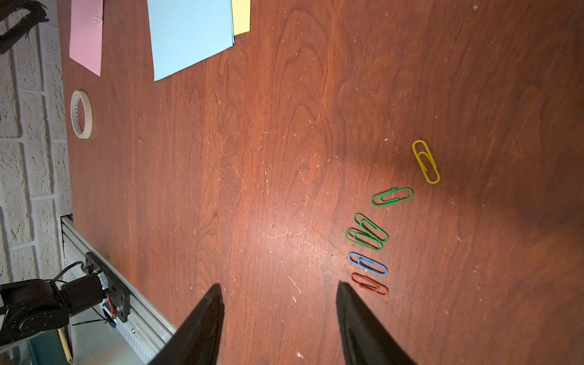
does the gripper's pointing line pass within 4 cm of the loose clips at column 368, row 236
A) Yes
B) No
Answer: B
